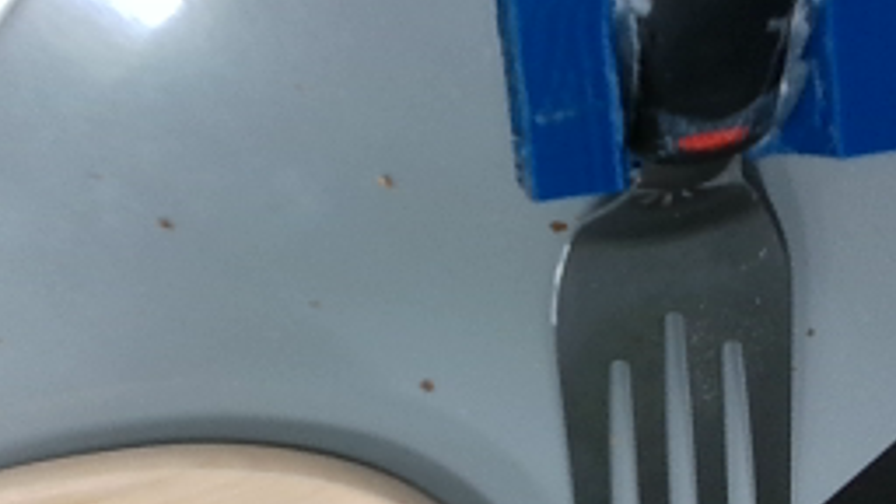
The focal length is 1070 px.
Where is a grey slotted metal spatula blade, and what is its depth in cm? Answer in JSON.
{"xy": [673, 295], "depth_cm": 18.8}
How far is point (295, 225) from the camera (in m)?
0.184
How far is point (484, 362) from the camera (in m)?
0.197
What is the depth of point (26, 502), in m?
0.184
